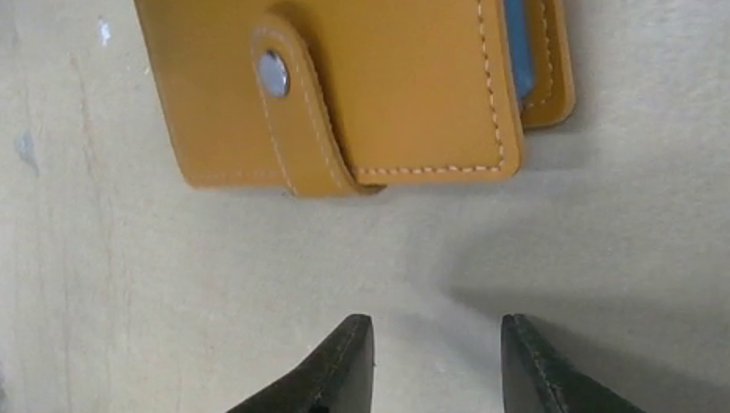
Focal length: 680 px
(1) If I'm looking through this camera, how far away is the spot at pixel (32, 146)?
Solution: Estimated at 28.1 cm.
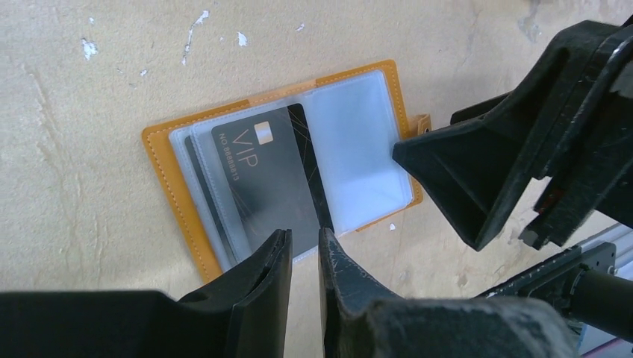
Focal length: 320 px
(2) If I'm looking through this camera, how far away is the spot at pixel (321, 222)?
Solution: Estimated at 19.7 cm.
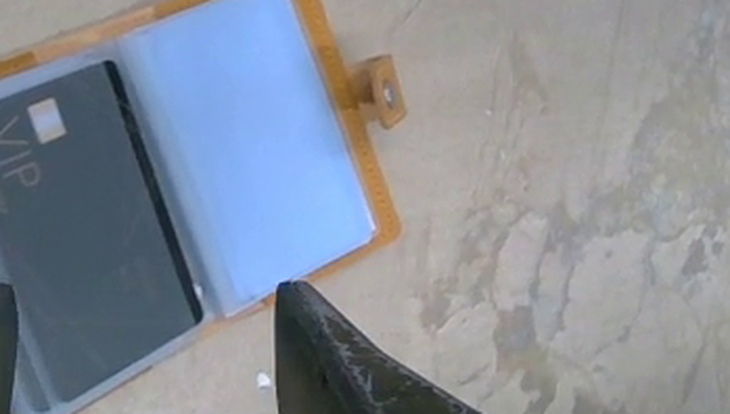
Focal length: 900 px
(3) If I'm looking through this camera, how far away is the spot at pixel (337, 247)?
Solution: Estimated at 30.3 cm.
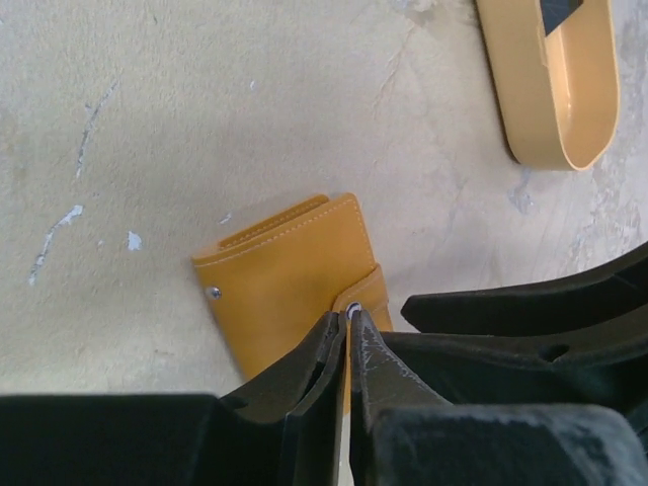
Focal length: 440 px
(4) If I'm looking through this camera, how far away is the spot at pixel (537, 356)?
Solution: Estimated at 12.3 cm.
